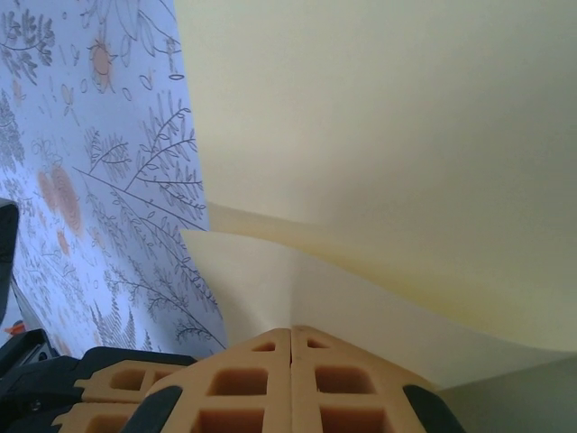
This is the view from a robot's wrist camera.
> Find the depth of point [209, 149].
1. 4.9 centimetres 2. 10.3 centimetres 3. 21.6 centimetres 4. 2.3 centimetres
2.
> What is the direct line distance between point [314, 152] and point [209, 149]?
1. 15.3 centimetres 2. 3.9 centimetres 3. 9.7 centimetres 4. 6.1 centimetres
2.
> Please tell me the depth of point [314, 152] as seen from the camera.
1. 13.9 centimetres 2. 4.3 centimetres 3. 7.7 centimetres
3.
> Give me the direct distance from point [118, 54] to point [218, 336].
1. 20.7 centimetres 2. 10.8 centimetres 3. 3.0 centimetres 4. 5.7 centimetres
2.
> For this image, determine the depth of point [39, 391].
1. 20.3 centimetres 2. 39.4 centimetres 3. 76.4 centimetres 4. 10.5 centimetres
4.
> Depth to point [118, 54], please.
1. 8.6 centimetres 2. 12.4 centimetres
2.
